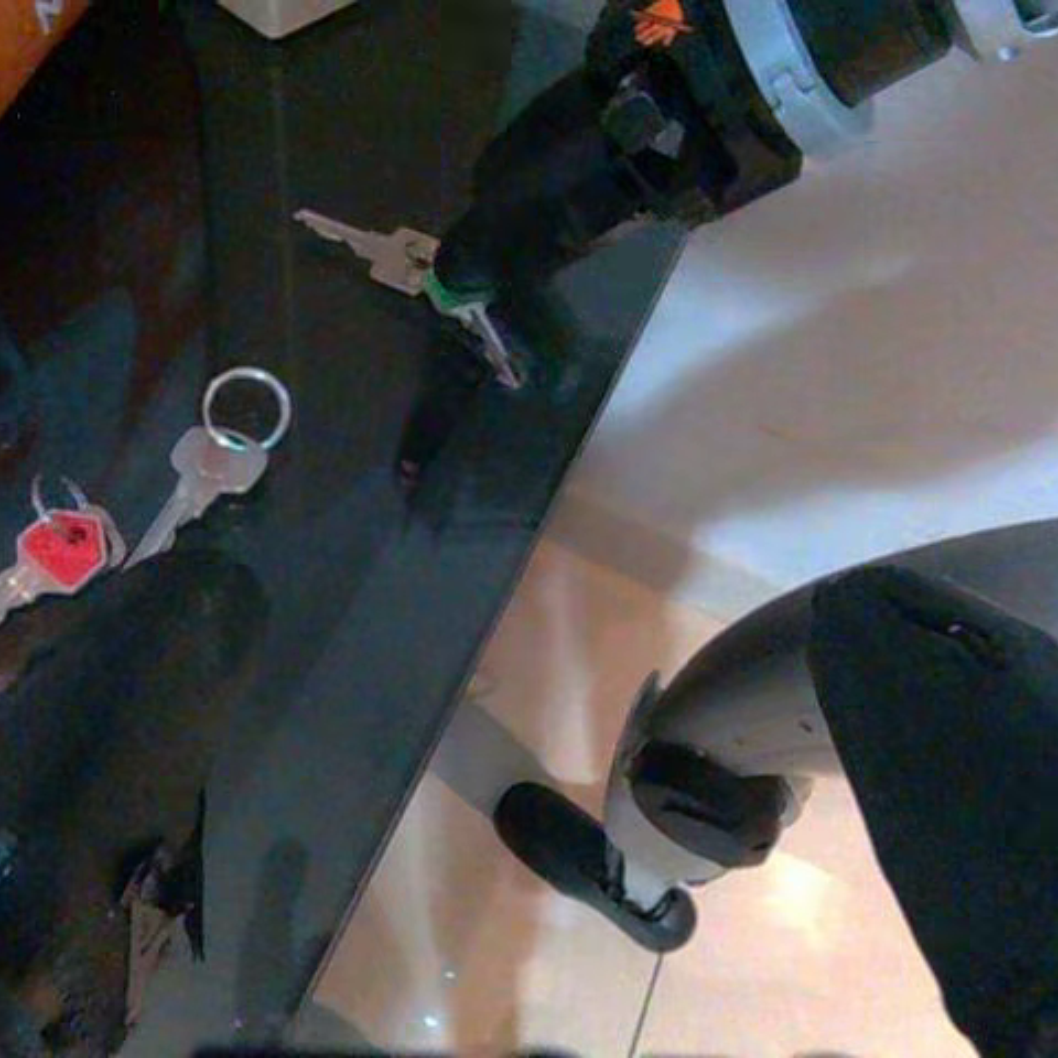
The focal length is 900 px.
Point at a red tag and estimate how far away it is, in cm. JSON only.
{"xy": [67, 549], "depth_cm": 22.4}
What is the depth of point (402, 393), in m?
0.263
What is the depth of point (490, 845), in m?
0.811
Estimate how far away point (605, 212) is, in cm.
22.5
